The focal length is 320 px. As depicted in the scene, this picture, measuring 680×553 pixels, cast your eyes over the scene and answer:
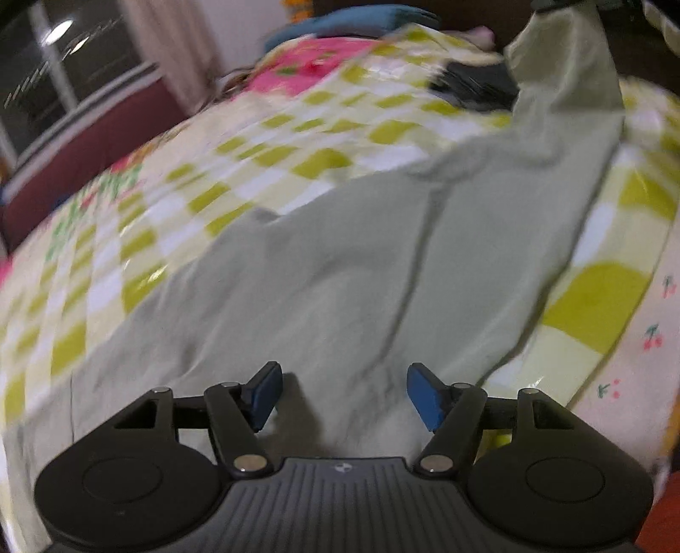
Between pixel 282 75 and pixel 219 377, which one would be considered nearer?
pixel 219 377

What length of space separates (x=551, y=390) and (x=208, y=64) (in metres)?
2.38

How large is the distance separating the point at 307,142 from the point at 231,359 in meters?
0.35

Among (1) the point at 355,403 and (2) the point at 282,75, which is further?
(2) the point at 282,75

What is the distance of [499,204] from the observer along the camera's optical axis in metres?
0.19

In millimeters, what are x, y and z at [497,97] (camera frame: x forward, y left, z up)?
(331, -211, 271)

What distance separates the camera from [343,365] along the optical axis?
0.490 feet

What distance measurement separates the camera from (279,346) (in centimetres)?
16.2

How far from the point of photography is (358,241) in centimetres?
19.2

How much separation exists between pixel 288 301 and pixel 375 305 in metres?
0.05

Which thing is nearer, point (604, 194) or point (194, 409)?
point (194, 409)

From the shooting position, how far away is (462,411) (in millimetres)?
82

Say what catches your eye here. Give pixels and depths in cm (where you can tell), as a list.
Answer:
- yellow-green checked cover (272, 157): 39.7 cm
- curtain (169, 46)
- pale green pants (361, 264): 18.4 cm
- dark grey folded garment (472, 85): 34.2 cm

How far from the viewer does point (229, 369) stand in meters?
0.16

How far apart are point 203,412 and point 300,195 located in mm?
239

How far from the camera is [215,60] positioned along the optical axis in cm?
160.0

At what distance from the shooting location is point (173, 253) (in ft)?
0.93

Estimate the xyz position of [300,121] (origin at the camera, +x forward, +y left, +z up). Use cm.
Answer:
(52.1, 7.9, 32.2)
